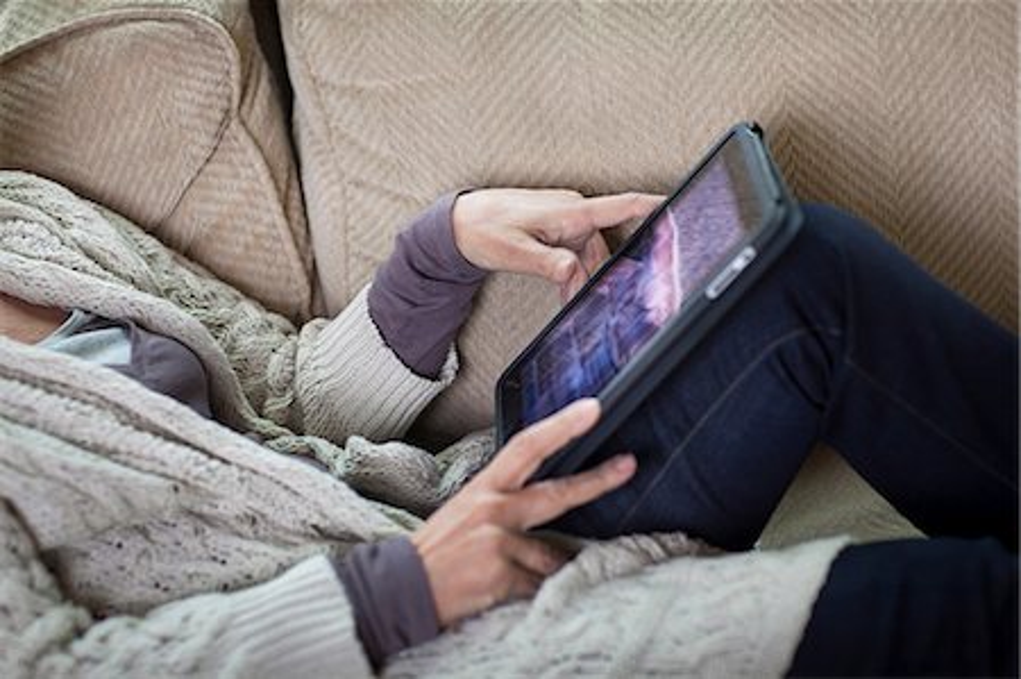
**Question:** distance the tablet computer at x=652, y=296 and the tablet screen at x=643, y=287
a: 2.6 cm b: 3.8 cm
**Answer:** a

**Question:** length the tablet computer please
a: 23.2 cm b: 6.1 cm c: 9.5 cm d: 14.9 cm
**Answer:** a

